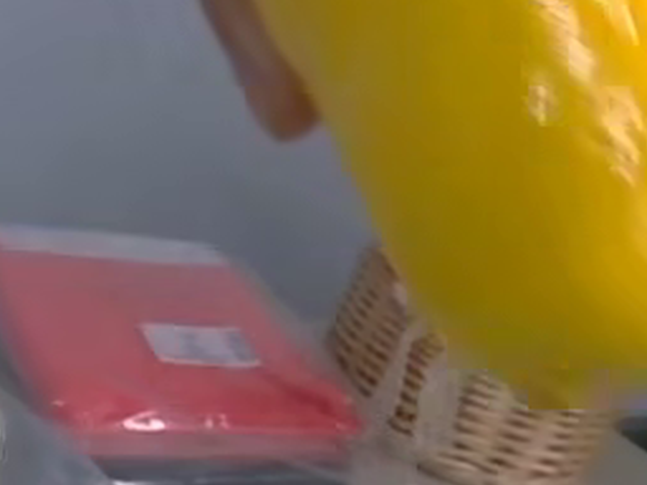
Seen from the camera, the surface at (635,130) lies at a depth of 80 mm.
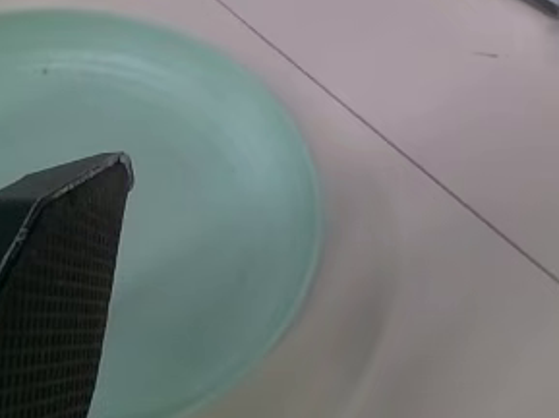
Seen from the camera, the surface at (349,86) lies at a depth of 372 mm.
